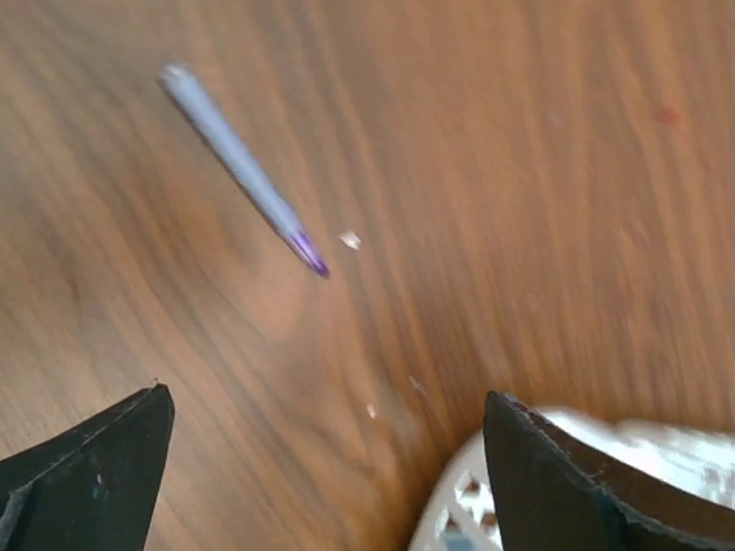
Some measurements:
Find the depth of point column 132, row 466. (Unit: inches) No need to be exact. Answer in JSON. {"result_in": 5}
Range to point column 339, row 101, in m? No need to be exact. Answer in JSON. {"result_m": 0.27}
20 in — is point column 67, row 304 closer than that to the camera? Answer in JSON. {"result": true}
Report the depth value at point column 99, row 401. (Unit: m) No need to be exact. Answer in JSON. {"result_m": 0.25}
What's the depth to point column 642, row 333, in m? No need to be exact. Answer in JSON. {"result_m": 0.36}
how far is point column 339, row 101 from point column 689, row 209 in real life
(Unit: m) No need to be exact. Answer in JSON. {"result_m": 0.22}
